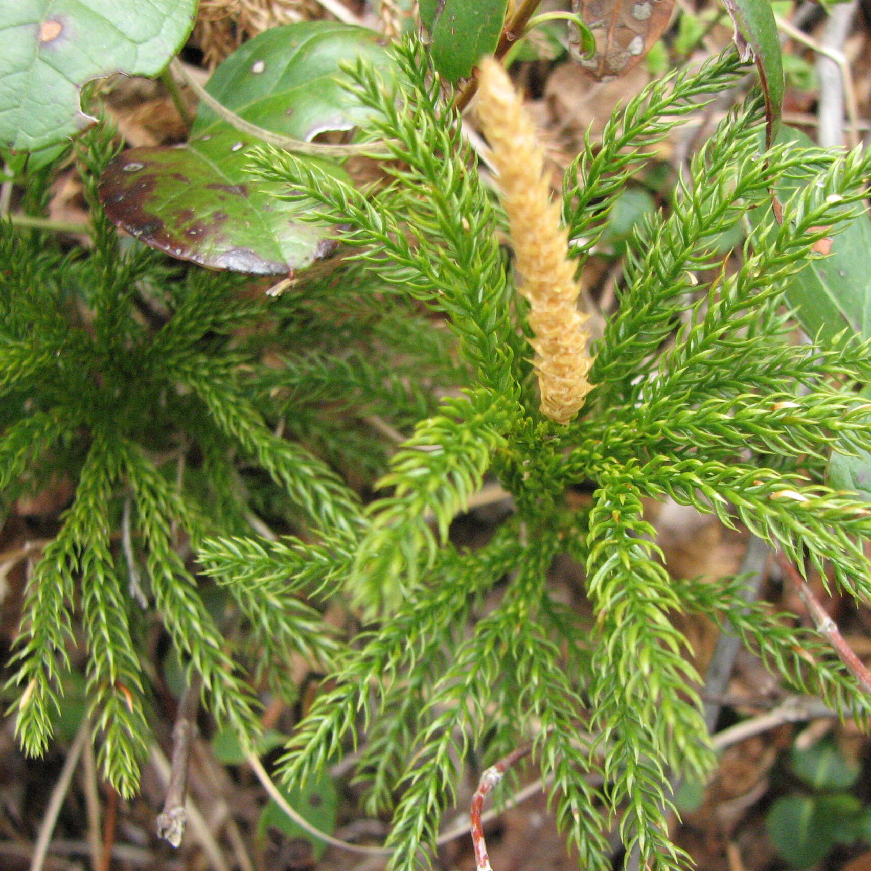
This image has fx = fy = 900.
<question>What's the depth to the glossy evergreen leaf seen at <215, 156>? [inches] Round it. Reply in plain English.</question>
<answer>Looking through the camera, the glossy evergreen leaf seen at <215, 156> is about 5 in away.</answer>
